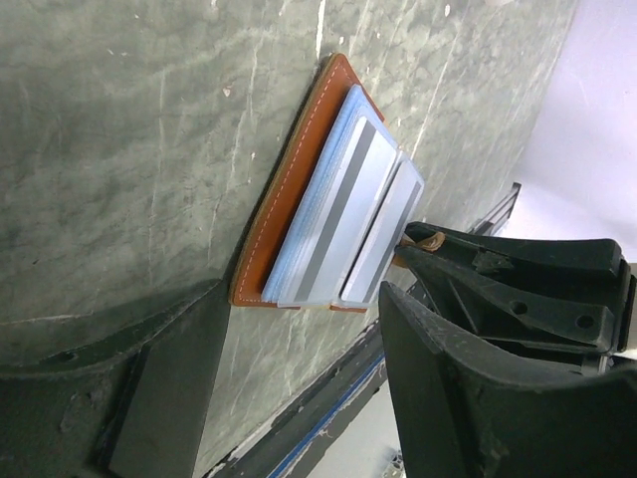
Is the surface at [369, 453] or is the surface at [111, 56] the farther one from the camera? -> surface at [369, 453]
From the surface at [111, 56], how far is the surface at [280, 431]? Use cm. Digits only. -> 23
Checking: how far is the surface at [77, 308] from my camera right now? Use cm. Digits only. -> 11
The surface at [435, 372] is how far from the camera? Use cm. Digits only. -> 8
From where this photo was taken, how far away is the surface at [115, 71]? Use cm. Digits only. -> 9
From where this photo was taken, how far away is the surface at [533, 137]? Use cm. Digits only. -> 68
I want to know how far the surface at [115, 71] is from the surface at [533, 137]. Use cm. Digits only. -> 74
